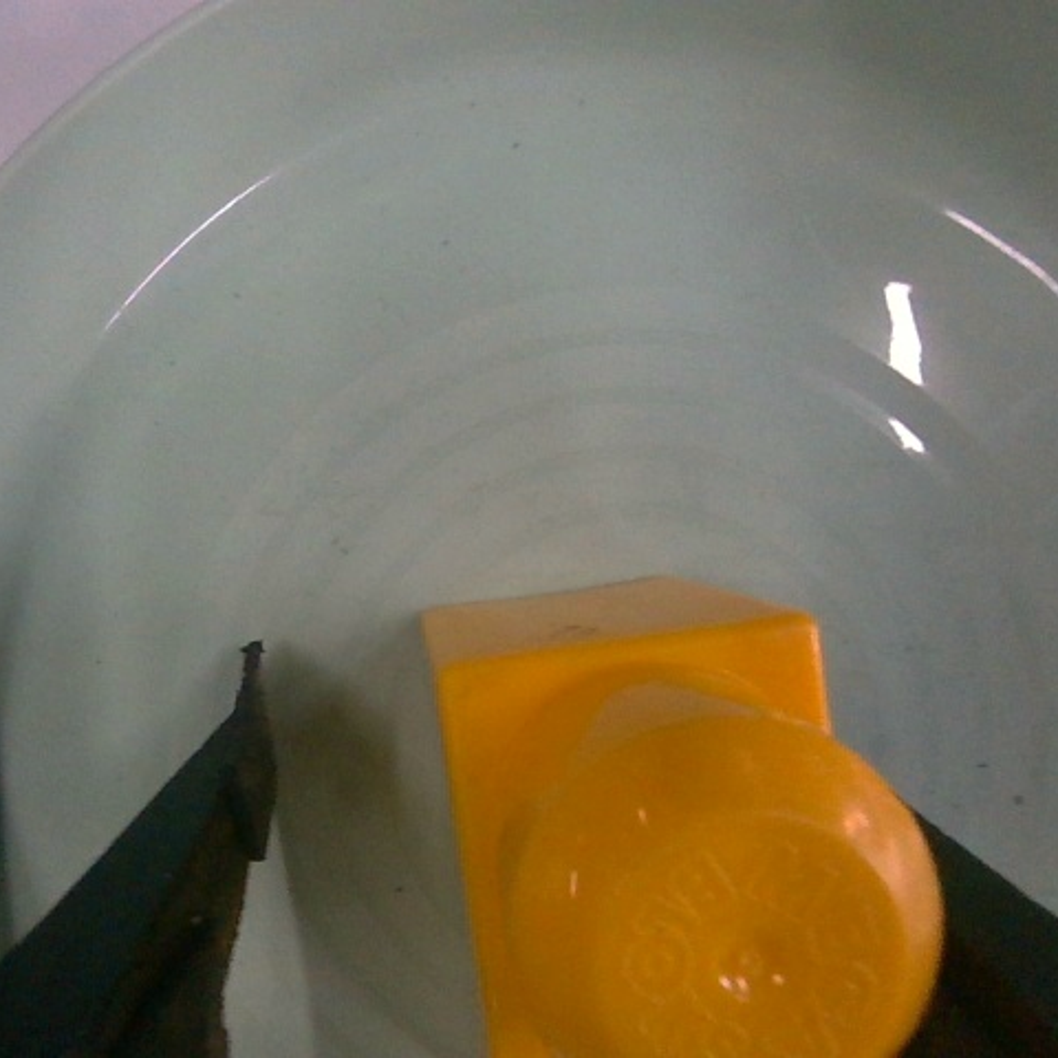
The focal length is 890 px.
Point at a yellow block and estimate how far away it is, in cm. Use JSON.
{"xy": [697, 880], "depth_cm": 5.8}
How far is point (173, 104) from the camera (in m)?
0.09
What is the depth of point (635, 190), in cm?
10.4
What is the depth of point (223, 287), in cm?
10.2
